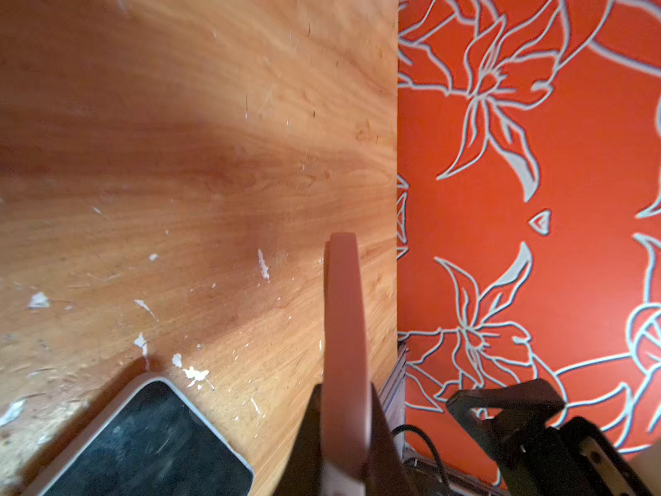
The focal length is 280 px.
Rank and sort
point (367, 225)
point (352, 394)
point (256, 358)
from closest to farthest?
point (352, 394) < point (256, 358) < point (367, 225)

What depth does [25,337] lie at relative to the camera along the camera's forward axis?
0.417ft

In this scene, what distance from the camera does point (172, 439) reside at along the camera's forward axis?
177 mm

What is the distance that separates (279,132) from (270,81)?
39 millimetres

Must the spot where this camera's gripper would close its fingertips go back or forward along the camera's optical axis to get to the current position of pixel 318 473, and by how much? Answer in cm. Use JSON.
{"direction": "back", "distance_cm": 3.1}

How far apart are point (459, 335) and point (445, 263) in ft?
0.51

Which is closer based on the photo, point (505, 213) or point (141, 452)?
point (141, 452)

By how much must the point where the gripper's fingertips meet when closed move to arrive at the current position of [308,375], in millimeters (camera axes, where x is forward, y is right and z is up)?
(227, -26, -88)

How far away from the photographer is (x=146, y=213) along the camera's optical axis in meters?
0.16

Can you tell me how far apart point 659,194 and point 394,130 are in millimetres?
426

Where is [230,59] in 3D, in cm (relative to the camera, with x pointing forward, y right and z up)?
(20.2, -7.3, 13.0)

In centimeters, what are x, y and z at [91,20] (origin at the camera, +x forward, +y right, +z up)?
(13.5, -11.6, 10.4)

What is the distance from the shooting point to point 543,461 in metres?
0.19

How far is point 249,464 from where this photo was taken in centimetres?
23.6

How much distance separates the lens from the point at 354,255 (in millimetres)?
85

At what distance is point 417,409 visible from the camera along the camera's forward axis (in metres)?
0.71

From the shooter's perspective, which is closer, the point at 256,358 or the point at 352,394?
the point at 352,394

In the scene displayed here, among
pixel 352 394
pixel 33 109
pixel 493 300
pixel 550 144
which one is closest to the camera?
pixel 352 394

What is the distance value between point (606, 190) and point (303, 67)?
52.4 cm

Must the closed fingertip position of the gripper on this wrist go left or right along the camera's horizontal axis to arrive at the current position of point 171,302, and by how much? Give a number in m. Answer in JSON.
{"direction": "left", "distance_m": 0.103}

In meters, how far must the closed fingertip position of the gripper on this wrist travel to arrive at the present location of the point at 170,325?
0.13

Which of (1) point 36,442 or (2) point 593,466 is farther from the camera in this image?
(2) point 593,466

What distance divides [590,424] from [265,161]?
11.64 inches

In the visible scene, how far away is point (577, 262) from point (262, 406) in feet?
1.84

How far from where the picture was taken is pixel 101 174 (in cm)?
14.4

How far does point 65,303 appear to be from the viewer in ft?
0.45

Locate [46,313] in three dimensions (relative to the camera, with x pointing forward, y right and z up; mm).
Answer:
(132, -130, -28)
